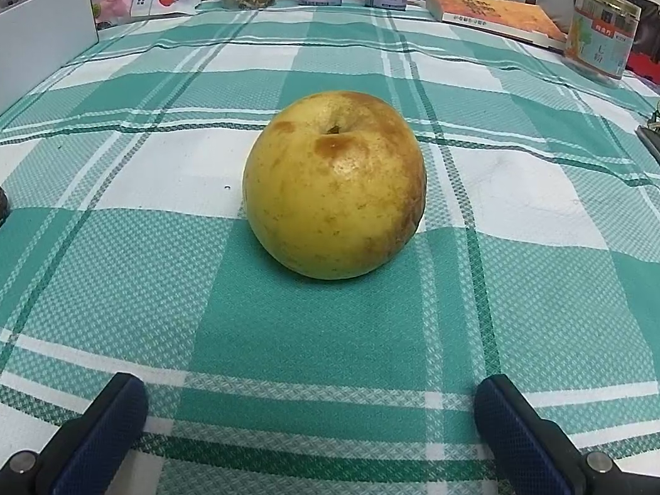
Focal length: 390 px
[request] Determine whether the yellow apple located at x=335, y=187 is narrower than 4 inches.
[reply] Yep.
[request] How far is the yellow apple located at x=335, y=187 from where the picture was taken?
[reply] About 4.1 inches from the camera.
